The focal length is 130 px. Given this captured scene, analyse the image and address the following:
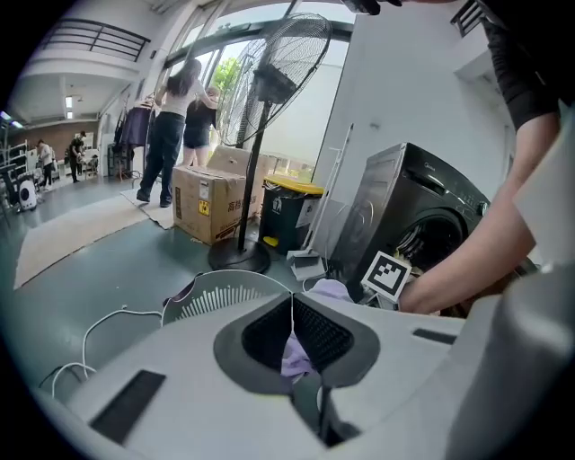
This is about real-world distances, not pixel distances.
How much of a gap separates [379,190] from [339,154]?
1.088ft

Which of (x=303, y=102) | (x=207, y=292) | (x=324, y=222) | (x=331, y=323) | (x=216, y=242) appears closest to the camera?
(x=331, y=323)

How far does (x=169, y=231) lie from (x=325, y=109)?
1835 mm

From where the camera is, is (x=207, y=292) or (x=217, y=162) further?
(x=217, y=162)

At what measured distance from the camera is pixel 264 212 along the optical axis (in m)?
1.038

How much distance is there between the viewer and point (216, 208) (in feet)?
2.658

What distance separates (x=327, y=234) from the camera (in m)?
1.036

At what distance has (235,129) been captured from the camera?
1353 millimetres

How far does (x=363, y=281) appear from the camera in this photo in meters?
0.203

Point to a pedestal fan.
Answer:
(269, 82)

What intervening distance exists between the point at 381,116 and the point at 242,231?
1.416 m

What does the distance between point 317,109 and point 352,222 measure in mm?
1256

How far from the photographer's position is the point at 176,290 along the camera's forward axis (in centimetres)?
51.4

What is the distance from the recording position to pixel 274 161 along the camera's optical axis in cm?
124.2

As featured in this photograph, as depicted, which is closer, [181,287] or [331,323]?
[331,323]

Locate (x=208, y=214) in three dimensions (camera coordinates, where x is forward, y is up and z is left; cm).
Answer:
(78.3, 7.7, 50.3)

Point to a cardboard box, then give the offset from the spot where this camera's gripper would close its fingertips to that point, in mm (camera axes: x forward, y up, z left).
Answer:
(211, 203), offset (642, 192, 474)

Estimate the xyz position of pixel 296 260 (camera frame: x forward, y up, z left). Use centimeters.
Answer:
(90.1, -22.8, -5.0)

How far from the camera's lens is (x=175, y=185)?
2.644 ft
